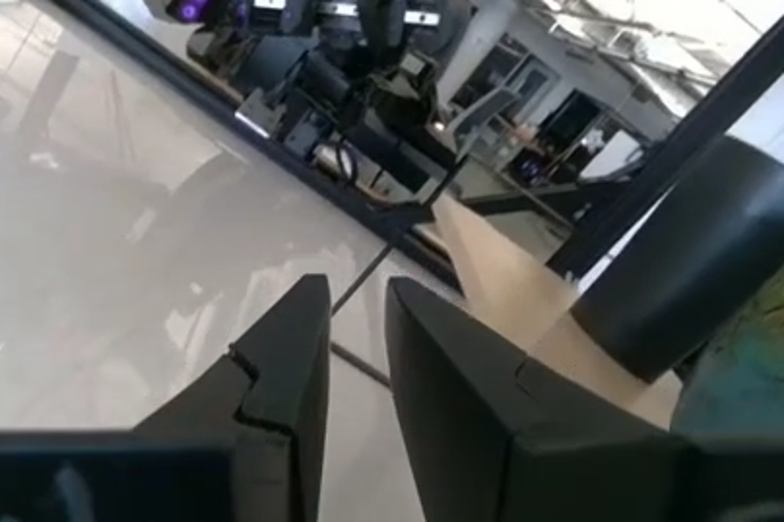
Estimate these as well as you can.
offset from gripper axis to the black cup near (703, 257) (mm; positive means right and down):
[207, 93]
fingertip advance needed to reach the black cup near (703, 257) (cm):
21.1
